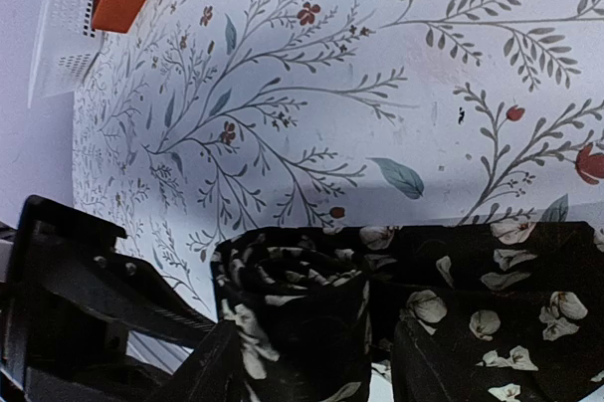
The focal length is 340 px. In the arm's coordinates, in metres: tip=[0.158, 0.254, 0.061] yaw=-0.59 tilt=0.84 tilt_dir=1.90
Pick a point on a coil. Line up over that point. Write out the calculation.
Coil: pixel (301, 292)
Spot straight below the gripper: (334, 325)
Gap right in the image ≈ -0.007 m
Gap up in the image ≈ 0.012 m
Image right, in the arm's axes = (cos(yaw), sin(yaw)) = (cos(-0.59), sin(-0.59)) = (0.831, -0.556)
Image up, in the arm's axes = (-sin(yaw), cos(yaw)) = (0.556, 0.831)
Move = gap right * image right + gap up * image up = -0.007 * (0.831, -0.556) + 0.012 * (0.556, 0.831) = (0.001, 0.014) m
Target = tip + move = (0.158, 0.254) + (0.001, 0.014) = (0.159, 0.268) m
Length of the move = sqrt(0.001^2 + 0.014^2) = 0.014 m
Lined up to begin with (within 0.02 m)? 0.014 < 0.02, so yes
